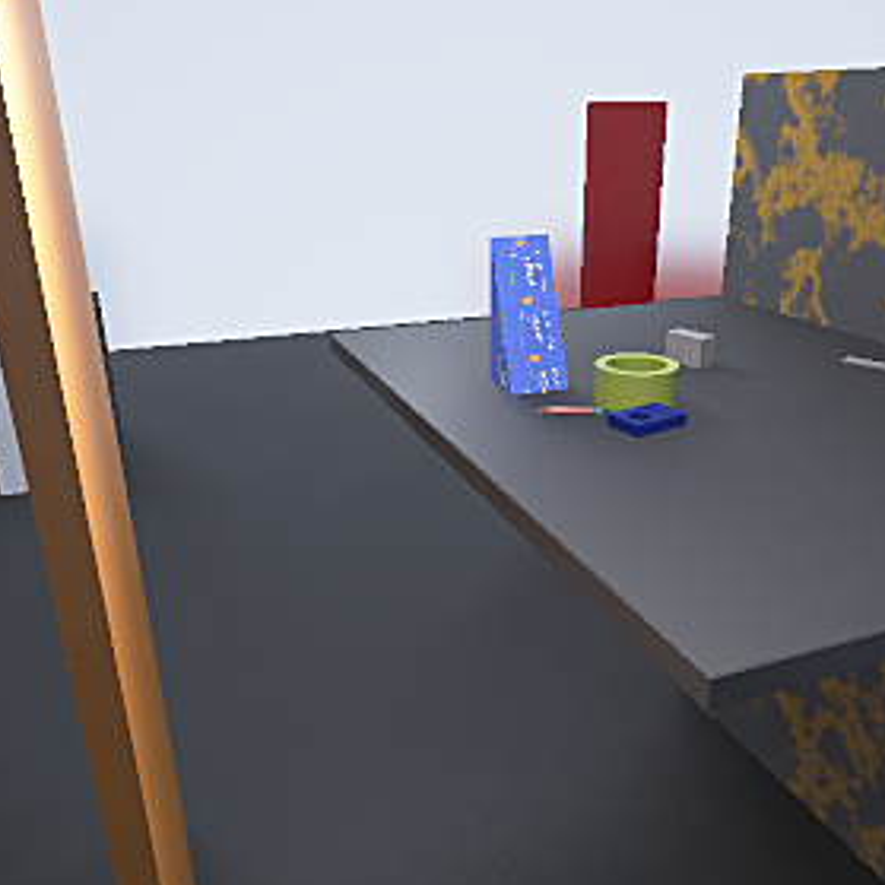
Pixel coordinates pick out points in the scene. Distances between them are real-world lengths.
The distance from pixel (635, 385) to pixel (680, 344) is 251 mm.
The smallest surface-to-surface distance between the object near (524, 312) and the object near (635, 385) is 45 mm.
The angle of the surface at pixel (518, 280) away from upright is 22 deg.
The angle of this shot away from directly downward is 70 deg.
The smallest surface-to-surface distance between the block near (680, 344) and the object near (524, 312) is 194 mm.
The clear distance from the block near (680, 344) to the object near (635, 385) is 138 mm.
